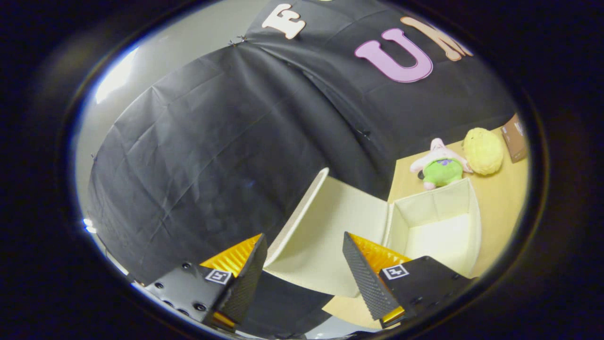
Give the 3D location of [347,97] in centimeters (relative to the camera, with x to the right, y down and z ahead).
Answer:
(20.2, -44.0, 64.3)

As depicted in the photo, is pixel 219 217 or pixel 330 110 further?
pixel 330 110

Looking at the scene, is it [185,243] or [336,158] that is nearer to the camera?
[185,243]

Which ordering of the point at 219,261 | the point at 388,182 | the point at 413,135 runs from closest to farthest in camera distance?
the point at 219,261, the point at 413,135, the point at 388,182

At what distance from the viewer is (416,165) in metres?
0.413

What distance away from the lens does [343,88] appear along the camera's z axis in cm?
62.6

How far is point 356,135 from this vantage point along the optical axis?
73.6cm

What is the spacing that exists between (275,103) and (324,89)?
0.267m

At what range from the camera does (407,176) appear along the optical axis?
55.4 cm

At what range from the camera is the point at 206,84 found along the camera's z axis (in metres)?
0.511

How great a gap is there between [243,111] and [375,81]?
61.7cm

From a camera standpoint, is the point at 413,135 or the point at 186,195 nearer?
the point at 186,195

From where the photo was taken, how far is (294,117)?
64.7 cm

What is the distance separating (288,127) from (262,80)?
1.106 ft

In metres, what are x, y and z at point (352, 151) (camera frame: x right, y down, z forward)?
(0.229, -0.138, 0.721)

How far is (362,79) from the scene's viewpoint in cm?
55.5

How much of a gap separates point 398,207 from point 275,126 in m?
0.566

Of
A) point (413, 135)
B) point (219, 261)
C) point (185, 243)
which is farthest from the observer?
point (413, 135)

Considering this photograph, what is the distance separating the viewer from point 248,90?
589 millimetres

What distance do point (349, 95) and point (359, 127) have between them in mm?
196

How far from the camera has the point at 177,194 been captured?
45.5 cm

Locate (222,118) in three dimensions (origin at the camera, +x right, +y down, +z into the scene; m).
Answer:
(-0.352, -0.277, 0.544)

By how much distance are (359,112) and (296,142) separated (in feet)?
1.181
